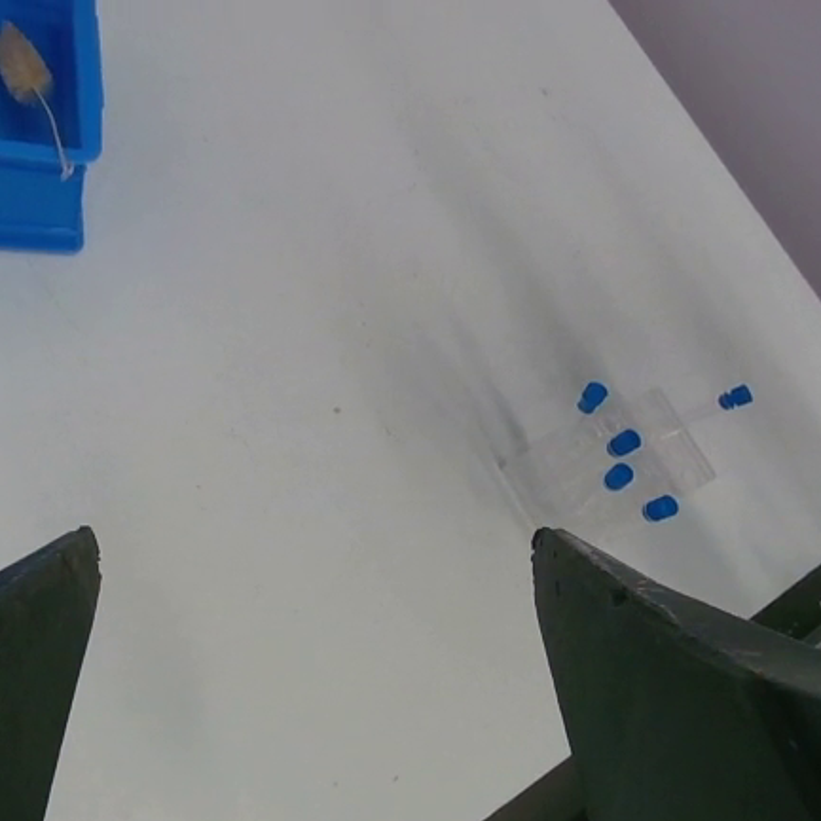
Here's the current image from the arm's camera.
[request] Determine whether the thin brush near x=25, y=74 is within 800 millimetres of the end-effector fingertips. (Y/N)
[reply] Y
